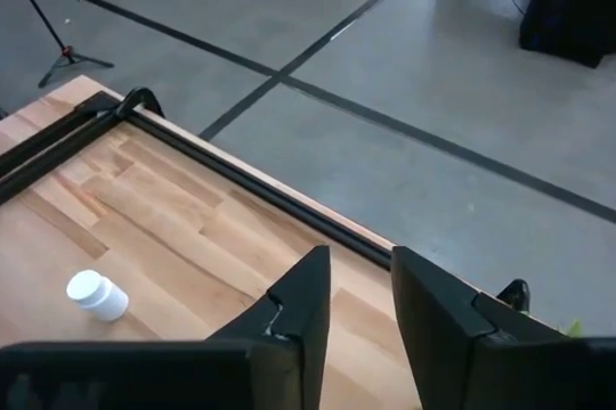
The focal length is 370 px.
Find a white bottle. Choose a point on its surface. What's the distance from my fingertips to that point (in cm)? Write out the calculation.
Where the fingertips would meet: pixel (369, 268), depth ≈ 10.9 cm
White bottle: pixel (96, 294), depth ≈ 41.7 cm
Ahead = object depth − fingertip depth = 41.7 − 10.9 = 30.8 cm
Right of the fingertips ≈ -27.8 cm
Down from the fingertips ≈ 8.3 cm
Total distance = √(ahead² + right² + down²) = √(30.8² + (-27.8)² + 8.3²) = 42.3 cm
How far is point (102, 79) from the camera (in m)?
2.193
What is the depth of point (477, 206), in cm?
165.5
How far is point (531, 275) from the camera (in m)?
1.461
